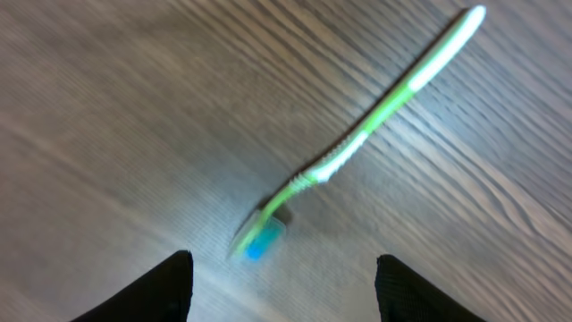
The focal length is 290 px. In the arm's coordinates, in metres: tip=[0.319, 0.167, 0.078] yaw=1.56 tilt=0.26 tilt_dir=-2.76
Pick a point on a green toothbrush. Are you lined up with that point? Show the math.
Green toothbrush: pixel (316, 174)
Spot straight below the gripper: (299, 190)
Error right in the picture ~ 0.011 m
Error up in the picture ~ 0.011 m
Picture right, in the arm's axes = (cos(yaw), sin(yaw)) = (cos(1.56), sin(1.56)) = (0.011, 1.000)
Picture up, in the arm's axes = (-sin(yaw), cos(yaw)) = (-1.000, 0.011)
Move = error right * picture right + error up * picture up = 0.011 * (0.011, 1.000) + 0.011 * (-1.000, 0.011) = (-0.011, 0.011) m
Target = tip + move = (0.319, 0.167) + (-0.011, 0.011) = (0.308, 0.178) m
Length of the move = sqrt((-0.011)**2 + 0.011**2) = 0.016 m
Lined up (within 0.02 m)? 0.016 < 0.02, so yes
